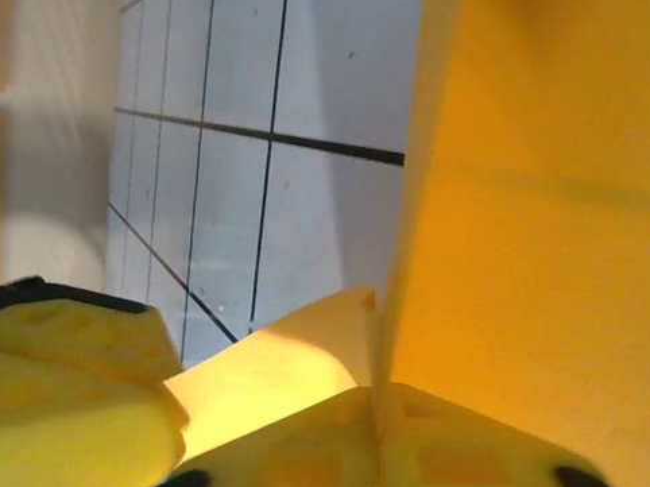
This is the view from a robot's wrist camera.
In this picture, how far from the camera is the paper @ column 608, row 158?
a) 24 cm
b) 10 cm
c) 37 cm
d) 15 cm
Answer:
b)
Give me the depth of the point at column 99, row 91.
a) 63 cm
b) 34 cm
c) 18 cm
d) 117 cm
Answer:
a)
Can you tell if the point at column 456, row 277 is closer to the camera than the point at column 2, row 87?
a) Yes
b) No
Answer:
a)
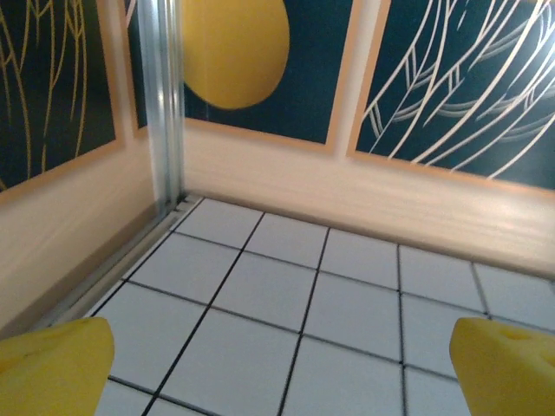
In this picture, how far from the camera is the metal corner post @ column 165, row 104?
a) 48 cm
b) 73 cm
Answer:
a)
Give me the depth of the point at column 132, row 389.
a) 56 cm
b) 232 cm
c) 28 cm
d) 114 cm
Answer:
c)
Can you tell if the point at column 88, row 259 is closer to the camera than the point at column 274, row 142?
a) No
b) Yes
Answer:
b)
